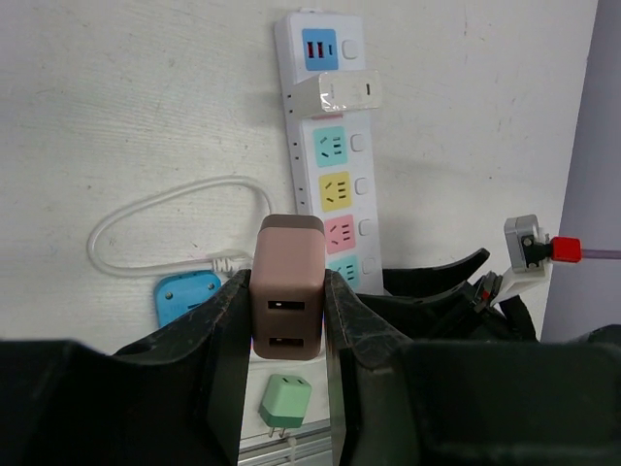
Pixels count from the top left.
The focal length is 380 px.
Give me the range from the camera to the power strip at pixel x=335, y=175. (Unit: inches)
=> Maybe 14 in.
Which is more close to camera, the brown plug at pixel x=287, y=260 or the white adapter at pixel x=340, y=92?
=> the brown plug
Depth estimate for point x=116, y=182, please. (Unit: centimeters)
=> Approximately 30 cm.
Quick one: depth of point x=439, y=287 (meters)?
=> About 0.40 m.
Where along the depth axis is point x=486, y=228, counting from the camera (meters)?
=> The camera is 0.52 m from point x=486, y=228.
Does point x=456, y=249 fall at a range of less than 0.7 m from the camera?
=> Yes.
